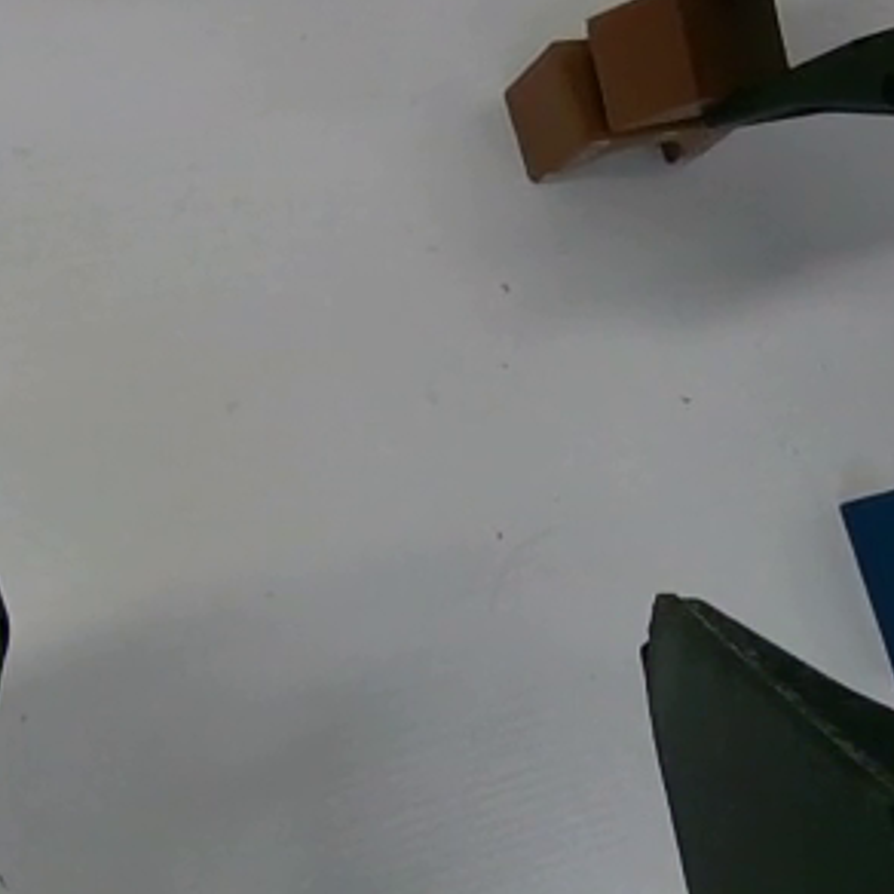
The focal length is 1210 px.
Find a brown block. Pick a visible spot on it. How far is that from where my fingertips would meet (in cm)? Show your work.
Where the fingertips would meet: pixel (315, 617), depth ~ 14.9 cm
Brown block: pixel (675, 50), depth ~ 30.1 cm
Ahead = object depth - fingertip depth = 30.1 - 14.9 = 15.2 cm
Right of the fingertips ~ 8.4 cm
Down from the fingertips ~ -12.5 cm
Total distance = sqrt(ahead**2 + right**2 + down**2) = sqrt(15.2**2 + 8.4**2 + (-12.5)**2) = 21.4 cm
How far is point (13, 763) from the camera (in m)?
0.268
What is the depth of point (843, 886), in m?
0.089
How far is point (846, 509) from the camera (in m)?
0.362
